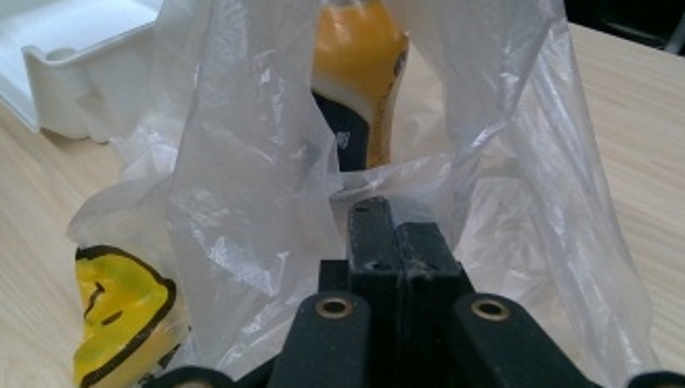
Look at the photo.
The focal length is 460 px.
additional distance the spot at pixel [76, 206] beyond the orange bottle at pixel [357, 63]: 4.3 inches
distance the spot at pixel [357, 324] to the orange bottle at pixel [357, 63]: 5.3 inches
farther target (the spot at pixel [388, 78], the spot at pixel [357, 324]): the spot at pixel [388, 78]
closer to camera (the spot at pixel [401, 206] vs the spot at pixel [135, 63]): the spot at pixel [401, 206]
the spot at pixel [30, 32] camera range: 17.6 inches
the spot at pixel [63, 114] distance to camera: 11.9 inches
